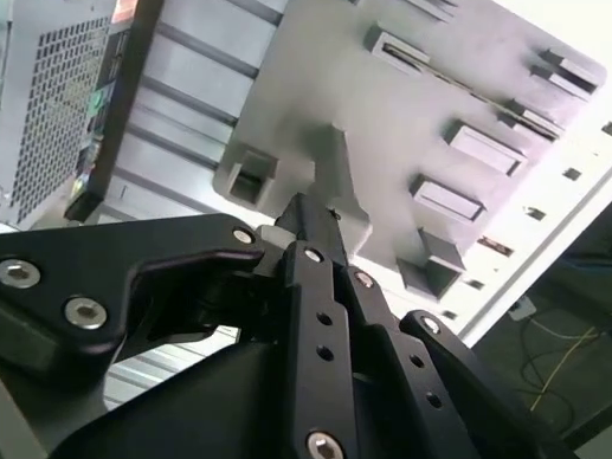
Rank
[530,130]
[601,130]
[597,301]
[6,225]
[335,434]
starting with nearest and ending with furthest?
1. [335,434]
2. [6,225]
3. [530,130]
4. [601,130]
5. [597,301]

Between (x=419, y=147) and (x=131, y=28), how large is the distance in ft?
0.714

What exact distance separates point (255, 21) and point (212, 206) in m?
0.148

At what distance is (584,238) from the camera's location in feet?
4.302

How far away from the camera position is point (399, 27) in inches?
12.49

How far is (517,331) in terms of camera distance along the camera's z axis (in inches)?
59.52

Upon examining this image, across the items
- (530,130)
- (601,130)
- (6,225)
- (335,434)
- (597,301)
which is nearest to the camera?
(335,434)

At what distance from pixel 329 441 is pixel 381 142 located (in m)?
0.309

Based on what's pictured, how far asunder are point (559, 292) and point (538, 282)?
8.5 centimetres

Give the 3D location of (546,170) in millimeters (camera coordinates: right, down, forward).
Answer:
(186, -45, 376)

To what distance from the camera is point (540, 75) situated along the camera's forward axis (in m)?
0.322

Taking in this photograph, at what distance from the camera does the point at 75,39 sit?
0.229 meters

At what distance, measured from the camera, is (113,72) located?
1.018ft

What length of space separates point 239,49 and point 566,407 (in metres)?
1.846

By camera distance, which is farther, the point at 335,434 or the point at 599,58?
the point at 599,58

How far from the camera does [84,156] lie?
32.3 centimetres

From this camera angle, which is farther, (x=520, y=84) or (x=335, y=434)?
(x=520, y=84)

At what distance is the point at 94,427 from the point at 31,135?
0.208 m

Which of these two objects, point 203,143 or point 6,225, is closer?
point 6,225

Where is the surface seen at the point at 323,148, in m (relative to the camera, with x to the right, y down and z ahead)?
(0.012, -0.058, 0.339)

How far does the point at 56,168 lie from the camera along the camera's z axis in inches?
10.91

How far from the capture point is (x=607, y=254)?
1.301 metres

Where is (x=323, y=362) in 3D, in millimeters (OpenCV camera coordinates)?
(3, 24, 83)
